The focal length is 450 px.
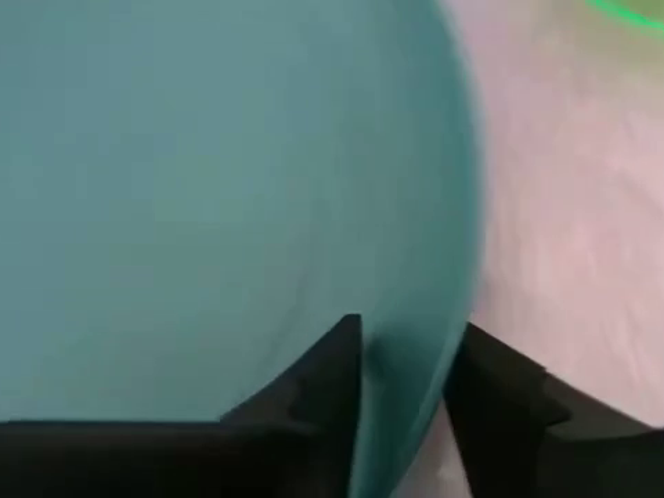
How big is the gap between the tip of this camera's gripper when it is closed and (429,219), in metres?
0.038

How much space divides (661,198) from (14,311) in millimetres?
202

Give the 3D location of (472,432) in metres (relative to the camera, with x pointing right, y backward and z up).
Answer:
(0.026, -0.080, -0.034)

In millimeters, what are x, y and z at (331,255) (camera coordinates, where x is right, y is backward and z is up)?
(0, -136, -2)

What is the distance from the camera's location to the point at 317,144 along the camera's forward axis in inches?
6.03

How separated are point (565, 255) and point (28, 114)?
214mm

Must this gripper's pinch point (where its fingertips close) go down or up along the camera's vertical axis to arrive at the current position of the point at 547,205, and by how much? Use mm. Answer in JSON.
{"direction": "up", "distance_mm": 32}

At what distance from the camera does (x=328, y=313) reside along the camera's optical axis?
0.127m

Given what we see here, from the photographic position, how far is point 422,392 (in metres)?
0.104

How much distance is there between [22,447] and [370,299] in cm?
9.5

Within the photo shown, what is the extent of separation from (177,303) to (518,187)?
0.354ft

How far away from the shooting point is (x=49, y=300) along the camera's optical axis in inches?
6.19

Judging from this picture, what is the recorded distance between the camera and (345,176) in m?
0.146

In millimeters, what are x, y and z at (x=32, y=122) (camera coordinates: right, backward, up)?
(-125, -194, 53)

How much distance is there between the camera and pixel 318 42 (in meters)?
0.166

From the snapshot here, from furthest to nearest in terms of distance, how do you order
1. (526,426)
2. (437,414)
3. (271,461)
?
1. (437,414)
2. (526,426)
3. (271,461)

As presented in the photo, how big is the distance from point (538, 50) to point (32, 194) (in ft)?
0.629

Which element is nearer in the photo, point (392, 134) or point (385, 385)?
point (385, 385)

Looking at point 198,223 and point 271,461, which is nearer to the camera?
point 271,461

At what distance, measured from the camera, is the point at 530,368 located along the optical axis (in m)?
0.074

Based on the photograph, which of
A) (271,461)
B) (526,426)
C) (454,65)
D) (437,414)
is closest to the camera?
(271,461)

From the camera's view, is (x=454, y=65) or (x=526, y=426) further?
(x=454, y=65)

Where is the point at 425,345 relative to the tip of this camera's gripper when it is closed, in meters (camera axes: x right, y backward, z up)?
(0.007, -0.002, -0.004)

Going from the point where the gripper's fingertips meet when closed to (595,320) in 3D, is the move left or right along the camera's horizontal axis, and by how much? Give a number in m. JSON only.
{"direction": "right", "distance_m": 0.045}

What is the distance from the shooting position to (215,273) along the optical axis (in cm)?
14.5

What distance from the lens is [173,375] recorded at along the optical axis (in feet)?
0.432

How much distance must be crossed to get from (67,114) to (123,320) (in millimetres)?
100
